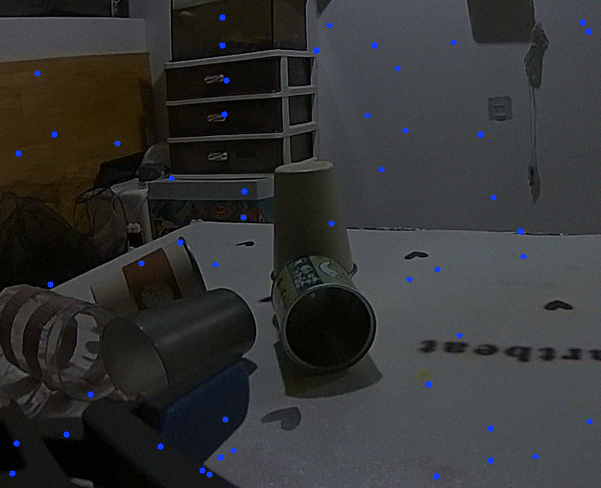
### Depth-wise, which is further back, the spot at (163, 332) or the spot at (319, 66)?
Looking at the spot at (163, 332) and the spot at (319, 66), the one further back is the spot at (319, 66).

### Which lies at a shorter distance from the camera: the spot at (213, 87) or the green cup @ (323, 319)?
Between the spot at (213, 87) and the green cup @ (323, 319), the one closer to the camera is the green cup @ (323, 319).

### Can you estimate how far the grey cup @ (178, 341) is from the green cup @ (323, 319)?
A straight line from the green cup @ (323, 319) to the grey cup @ (178, 341) would be 4.6 inches long.

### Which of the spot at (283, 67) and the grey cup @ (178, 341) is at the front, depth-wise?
Between the spot at (283, 67) and the grey cup @ (178, 341), the lens is nearest to the grey cup @ (178, 341).

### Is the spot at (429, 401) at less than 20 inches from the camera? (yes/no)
yes

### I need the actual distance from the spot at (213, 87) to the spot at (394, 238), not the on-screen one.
A straight line from the spot at (213, 87) to the spot at (394, 238) would be 28.9 inches long.

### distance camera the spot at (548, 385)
The distance from the camera to the spot at (548, 385) comes out to 15.2 inches.

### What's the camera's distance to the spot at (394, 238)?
The spot at (394, 238) sits 30.9 inches from the camera.

